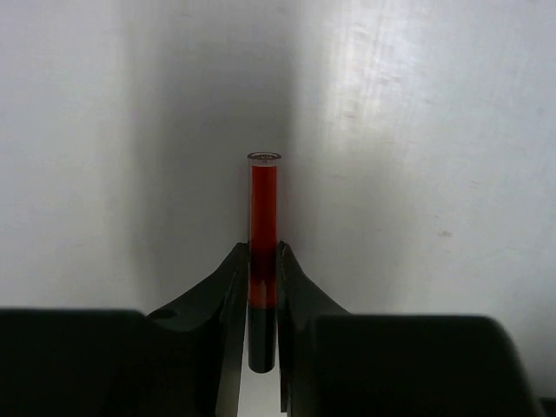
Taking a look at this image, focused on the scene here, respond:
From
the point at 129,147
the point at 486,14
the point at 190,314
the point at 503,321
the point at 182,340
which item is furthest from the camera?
the point at 503,321

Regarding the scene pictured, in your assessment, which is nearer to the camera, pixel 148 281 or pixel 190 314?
pixel 190 314

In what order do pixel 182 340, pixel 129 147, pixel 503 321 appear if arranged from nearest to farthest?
pixel 182 340 → pixel 129 147 → pixel 503 321

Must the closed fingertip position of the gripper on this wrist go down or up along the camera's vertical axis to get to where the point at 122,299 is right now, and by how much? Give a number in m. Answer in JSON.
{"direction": "down", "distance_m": 0.025}

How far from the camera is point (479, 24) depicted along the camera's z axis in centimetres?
11.6

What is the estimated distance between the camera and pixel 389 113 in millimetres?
128

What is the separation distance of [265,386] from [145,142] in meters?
0.135

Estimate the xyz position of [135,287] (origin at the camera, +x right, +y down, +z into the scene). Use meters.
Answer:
(-0.068, 0.035, 0.160)

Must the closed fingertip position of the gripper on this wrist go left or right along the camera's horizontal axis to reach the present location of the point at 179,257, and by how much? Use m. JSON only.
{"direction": "left", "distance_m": 0.038}

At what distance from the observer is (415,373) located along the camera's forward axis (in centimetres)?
3.0

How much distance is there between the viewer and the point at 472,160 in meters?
0.132

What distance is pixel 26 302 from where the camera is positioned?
0.545 feet

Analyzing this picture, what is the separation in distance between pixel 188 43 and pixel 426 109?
91 mm

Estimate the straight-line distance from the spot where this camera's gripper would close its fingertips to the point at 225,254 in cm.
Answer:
1.8

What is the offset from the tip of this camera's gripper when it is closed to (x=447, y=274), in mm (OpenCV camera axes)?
(82, 11, 1)

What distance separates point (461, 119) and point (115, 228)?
0.488 ft

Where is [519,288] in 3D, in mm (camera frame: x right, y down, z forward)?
(109, 34, 152)

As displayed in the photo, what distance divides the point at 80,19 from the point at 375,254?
0.146m

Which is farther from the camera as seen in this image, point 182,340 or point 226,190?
point 226,190

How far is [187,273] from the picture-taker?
0.512 ft

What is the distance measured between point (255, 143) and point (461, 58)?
0.080 meters

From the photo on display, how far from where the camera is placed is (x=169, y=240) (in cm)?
15.0

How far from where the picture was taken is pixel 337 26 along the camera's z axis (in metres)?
0.118

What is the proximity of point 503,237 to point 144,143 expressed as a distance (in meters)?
0.154

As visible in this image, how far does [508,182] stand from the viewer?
0.135 metres

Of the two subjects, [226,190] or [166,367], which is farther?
[226,190]

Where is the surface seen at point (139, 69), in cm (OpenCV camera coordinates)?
(-5.2, -5.4, 12.6)
